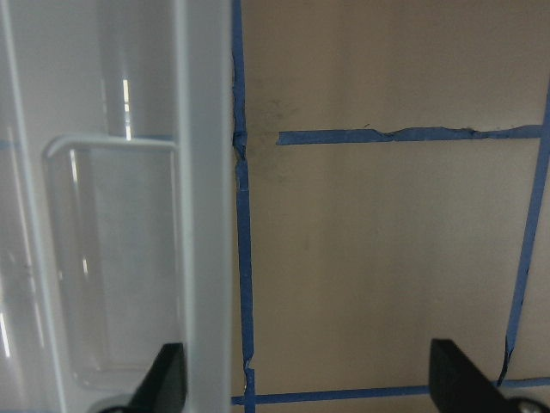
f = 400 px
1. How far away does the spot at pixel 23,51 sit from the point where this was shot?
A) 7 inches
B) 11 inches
B) 11 inches
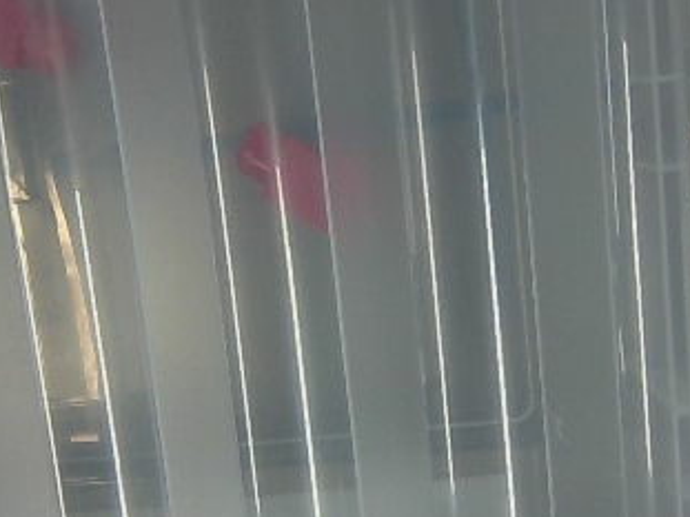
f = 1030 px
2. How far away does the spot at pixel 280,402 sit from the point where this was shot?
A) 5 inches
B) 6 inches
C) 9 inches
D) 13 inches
D) 13 inches
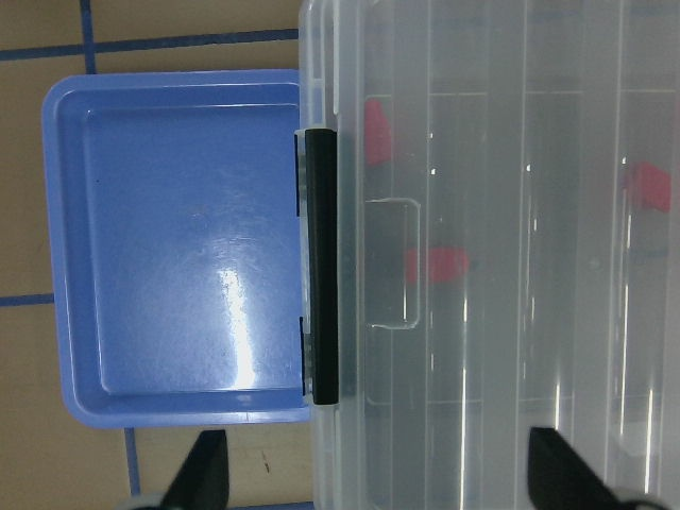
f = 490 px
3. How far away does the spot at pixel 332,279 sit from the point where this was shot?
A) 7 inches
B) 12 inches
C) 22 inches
B) 12 inches
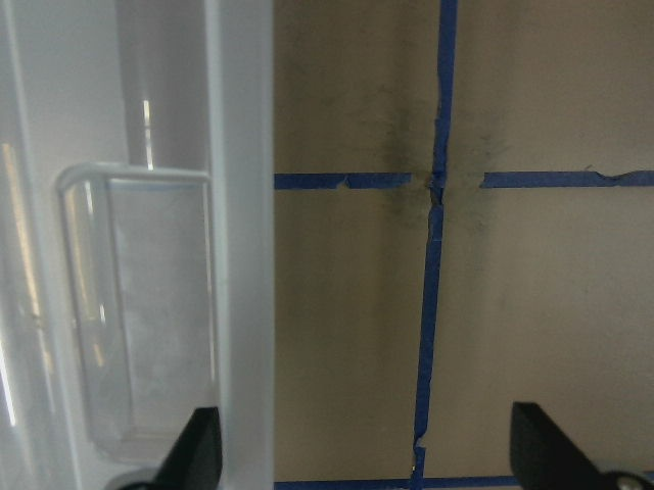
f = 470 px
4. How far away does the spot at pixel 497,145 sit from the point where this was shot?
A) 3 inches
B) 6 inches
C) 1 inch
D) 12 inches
D) 12 inches
